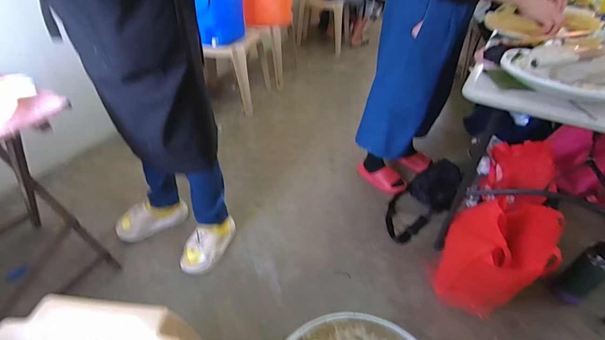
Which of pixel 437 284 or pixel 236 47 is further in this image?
pixel 236 47

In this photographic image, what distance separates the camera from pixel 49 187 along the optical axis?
1547mm

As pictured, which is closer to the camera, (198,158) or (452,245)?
(198,158)

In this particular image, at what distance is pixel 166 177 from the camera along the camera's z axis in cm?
125.6

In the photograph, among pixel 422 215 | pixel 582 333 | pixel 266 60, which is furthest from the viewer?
pixel 266 60

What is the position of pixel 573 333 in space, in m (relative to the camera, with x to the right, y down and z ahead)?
(0.935, 0.564, 1.090)

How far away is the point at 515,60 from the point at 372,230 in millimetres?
815

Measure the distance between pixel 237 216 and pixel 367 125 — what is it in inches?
28.81

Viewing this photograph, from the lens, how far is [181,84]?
2.773 ft

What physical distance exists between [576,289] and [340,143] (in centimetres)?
122.7

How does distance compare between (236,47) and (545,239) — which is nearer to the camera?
(545,239)

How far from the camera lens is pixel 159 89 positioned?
0.828 metres

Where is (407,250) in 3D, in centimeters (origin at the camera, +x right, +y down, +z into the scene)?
(43.2, 33.1, 129.5)

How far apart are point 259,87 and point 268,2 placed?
622mm

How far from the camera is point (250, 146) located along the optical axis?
193.0cm

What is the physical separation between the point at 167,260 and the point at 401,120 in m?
1.141

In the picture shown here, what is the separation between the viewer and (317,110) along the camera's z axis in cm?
225.0

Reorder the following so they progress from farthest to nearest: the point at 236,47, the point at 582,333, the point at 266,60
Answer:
the point at 266,60 → the point at 236,47 → the point at 582,333

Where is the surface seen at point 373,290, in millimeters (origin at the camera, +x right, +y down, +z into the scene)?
(265, 450, 1172)

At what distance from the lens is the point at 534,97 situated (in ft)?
2.345

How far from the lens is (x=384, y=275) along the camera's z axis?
1216mm

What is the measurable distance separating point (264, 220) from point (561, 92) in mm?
1112

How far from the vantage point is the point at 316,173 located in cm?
171.8
